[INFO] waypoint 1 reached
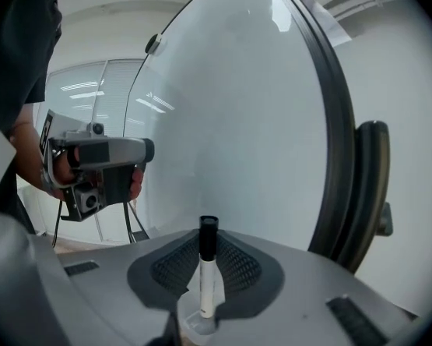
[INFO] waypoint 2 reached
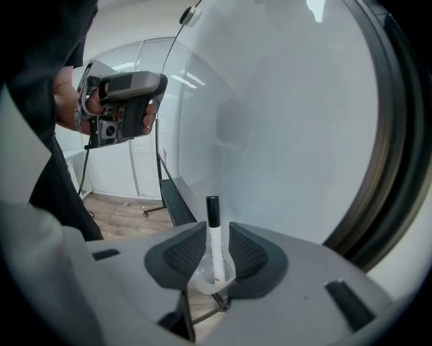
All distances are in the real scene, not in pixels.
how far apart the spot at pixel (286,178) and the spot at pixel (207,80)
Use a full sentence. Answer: A straight line from the spot at pixel (286,178) to the spot at pixel (207,80) would be 194 millimeters long.
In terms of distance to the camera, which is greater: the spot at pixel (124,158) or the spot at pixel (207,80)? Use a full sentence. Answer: Comparing the spot at pixel (207,80) and the spot at pixel (124,158), the more distant object is the spot at pixel (124,158).
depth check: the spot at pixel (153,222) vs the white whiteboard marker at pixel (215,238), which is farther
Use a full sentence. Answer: Of the spot at pixel (153,222) and the white whiteboard marker at pixel (215,238), the camera is farther from the spot at pixel (153,222).
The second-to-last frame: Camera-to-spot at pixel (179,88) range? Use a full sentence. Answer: Relative to the camera, the spot at pixel (179,88) sits at a depth of 194 millimeters.
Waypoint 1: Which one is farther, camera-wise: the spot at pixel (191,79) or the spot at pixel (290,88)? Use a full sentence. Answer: Comparing how far the spot at pixel (191,79) and the spot at pixel (290,88) are from the camera, the farther is the spot at pixel (191,79).
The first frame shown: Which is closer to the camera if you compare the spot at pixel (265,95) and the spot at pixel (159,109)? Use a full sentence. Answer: In the comparison between the spot at pixel (265,95) and the spot at pixel (159,109), the closer to the camera is the spot at pixel (265,95).
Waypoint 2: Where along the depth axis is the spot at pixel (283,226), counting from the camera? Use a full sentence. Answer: The distance from the camera to the spot at pixel (283,226) is 82 millimeters.
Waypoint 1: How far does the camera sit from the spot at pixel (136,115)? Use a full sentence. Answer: The camera's distance to the spot at pixel (136,115) comes out to 459 millimeters.
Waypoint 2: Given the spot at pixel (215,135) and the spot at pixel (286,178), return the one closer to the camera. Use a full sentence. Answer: Between the spot at pixel (215,135) and the spot at pixel (286,178), the one closer to the camera is the spot at pixel (286,178).
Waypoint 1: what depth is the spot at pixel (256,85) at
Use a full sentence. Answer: By my estimate, the spot at pixel (256,85) is 100 millimeters from the camera.
